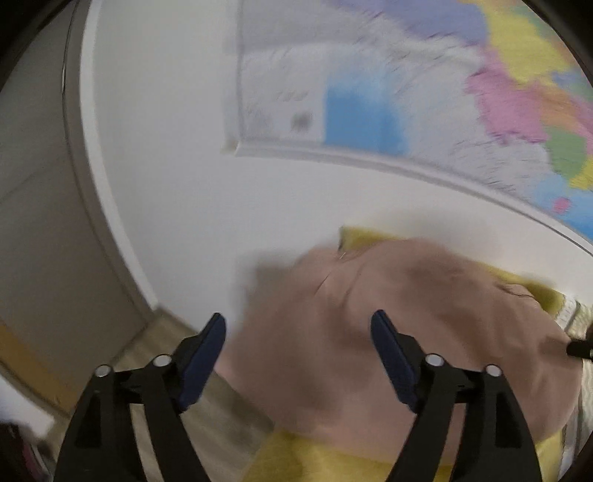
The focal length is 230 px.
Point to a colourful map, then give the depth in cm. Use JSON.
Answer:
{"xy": [426, 85], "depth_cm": 17.8}

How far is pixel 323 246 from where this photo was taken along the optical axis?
0.383 meters

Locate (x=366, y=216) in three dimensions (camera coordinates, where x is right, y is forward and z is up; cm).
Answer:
(10.1, 31.8, 5.4)

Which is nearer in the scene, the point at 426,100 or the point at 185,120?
the point at 426,100

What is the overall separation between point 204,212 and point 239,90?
282 mm

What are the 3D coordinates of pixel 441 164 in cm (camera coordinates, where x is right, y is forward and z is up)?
(18.0, 22.7, 11.1)

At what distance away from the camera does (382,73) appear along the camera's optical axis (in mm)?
193

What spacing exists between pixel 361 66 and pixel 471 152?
0.554ft

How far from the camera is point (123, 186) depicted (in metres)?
0.604

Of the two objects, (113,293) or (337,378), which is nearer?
(337,378)

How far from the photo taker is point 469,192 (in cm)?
22.5

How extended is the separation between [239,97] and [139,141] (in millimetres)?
367

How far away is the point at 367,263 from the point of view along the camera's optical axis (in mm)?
278

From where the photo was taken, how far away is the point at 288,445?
0.462 feet

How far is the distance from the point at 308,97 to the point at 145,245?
2.606ft

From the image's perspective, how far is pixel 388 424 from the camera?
0.134 m

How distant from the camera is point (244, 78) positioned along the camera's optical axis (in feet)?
0.855

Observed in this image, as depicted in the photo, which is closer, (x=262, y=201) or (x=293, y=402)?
(x=293, y=402)
